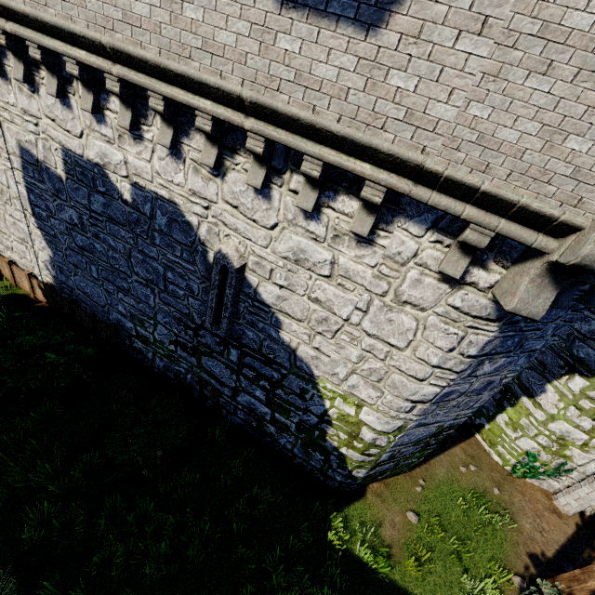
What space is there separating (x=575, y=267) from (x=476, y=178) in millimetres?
1523

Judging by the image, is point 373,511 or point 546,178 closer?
point 546,178

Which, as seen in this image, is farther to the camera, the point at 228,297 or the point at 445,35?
the point at 228,297

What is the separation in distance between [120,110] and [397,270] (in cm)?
599

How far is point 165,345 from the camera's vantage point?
29.4ft

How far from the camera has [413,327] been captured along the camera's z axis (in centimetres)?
529

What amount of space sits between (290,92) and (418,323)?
4.09 meters

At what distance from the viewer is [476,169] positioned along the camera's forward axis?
3.53 m

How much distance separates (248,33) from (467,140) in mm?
3096

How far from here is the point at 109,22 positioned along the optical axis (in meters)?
4.62

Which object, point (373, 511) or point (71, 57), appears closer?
point (71, 57)

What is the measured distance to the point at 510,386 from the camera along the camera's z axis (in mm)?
10383

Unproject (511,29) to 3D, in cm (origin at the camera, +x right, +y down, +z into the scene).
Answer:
(209, -262, 291)

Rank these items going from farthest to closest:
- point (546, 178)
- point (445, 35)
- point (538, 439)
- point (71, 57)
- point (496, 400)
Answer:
1. point (496, 400)
2. point (538, 439)
3. point (71, 57)
4. point (546, 178)
5. point (445, 35)

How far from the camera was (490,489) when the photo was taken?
32.5 ft

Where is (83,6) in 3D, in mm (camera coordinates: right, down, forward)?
(-3374, -4574, 4684)

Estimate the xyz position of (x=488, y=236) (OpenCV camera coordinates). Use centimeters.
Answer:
(250, -80, 389)

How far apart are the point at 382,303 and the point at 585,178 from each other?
299 cm

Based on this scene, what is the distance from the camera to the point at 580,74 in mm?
2871

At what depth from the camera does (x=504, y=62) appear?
3.03 metres

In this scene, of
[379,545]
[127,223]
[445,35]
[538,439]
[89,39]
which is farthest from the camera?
[538,439]

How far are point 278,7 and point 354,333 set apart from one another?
4.98 meters

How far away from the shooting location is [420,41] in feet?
10.6
